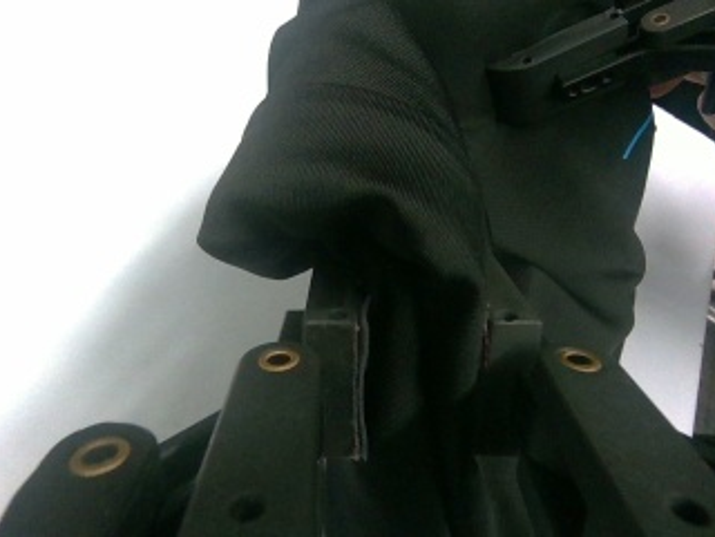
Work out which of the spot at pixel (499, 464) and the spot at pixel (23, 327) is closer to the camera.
spot at pixel (499, 464)

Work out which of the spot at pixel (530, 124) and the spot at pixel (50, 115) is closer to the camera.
spot at pixel (530, 124)

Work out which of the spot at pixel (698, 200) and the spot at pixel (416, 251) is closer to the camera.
spot at pixel (416, 251)

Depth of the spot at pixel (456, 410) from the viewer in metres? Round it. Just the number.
0.08

